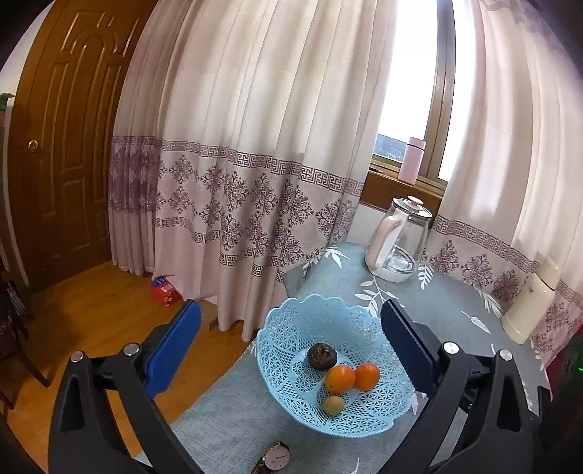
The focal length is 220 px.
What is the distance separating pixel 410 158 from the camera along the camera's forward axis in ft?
2.101

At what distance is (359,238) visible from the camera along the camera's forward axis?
2.591 ft

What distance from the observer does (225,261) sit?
90.3cm

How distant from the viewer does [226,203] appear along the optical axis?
2.698 feet

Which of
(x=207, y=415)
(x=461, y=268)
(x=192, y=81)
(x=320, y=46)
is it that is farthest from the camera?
(x=192, y=81)

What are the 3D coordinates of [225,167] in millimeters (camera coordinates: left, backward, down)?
(276, -903, -307)

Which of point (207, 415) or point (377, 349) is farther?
point (377, 349)

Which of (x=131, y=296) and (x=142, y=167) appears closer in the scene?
(x=142, y=167)

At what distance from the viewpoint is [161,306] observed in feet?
3.724

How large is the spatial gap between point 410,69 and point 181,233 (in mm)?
1346

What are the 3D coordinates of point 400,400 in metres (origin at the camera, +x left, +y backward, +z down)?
(-0.138, -0.200, 0.200)

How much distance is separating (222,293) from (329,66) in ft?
3.325

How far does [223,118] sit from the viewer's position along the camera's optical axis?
2.665 feet

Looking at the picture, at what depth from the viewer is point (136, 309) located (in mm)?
1050

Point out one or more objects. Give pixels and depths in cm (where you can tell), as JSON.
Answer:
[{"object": "cream flask", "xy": [530, 304]}, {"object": "wristwatch", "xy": [275, 457]}, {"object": "light blue lattice basket", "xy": [291, 321], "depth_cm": 30.1}, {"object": "small yellow fruit", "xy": [333, 404], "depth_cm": 20.1}, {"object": "glass kettle", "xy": [399, 240]}, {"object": "dark brown fruit", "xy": [320, 357], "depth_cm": 26.1}]

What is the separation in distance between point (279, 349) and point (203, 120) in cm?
97.7

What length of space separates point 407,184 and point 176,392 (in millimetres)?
1229

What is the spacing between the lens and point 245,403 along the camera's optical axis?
0.672 ft
